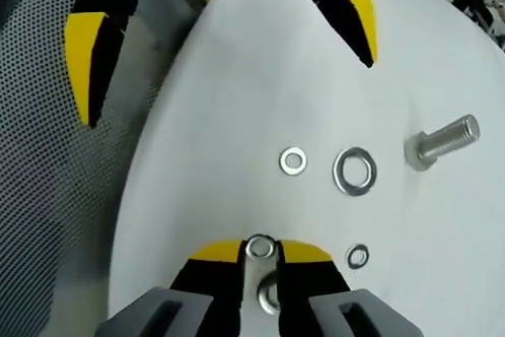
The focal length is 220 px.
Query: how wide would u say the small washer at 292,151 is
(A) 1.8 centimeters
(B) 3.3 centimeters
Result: A
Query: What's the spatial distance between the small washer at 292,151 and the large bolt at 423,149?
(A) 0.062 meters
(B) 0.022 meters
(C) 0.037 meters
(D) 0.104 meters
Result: D
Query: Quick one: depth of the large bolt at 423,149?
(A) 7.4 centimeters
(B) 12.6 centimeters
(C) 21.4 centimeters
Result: B
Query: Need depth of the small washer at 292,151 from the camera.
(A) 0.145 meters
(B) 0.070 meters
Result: A
